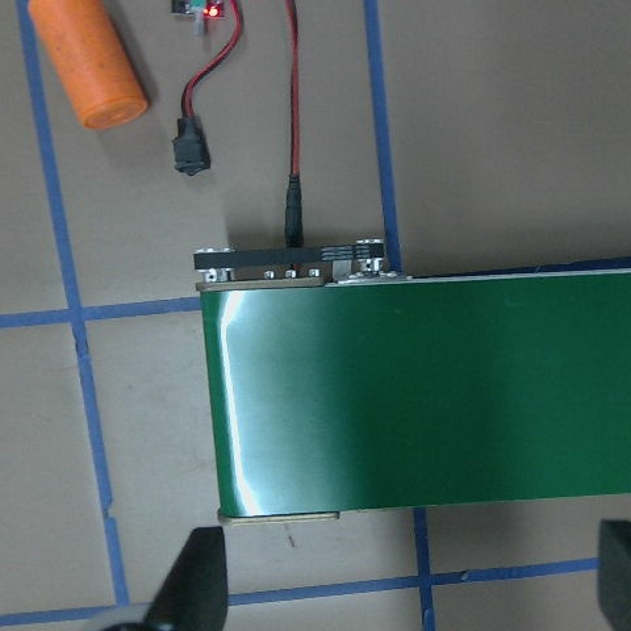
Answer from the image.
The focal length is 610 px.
Left/right offset of the orange cylinder seen at <76, 33> with respect to the end effector, in centimeters?
To be in line with the orange cylinder seen at <76, 33>, the fingertips should slide 19.4cm to the left.

Gripper-frame vertical error to the orange cylinder seen at <76, 33>, in centimeters?
From the hand camera's perspective, the orange cylinder seen at <76, 33> is offset from the gripper centerline by 21.1cm up.

How much more forward travel do the fingers need to be level with the orange cylinder seen at <76, 33>, in centimeters?
The gripper's remaining advance to be level with the orange cylinder seen at <76, 33> is 24.9cm.

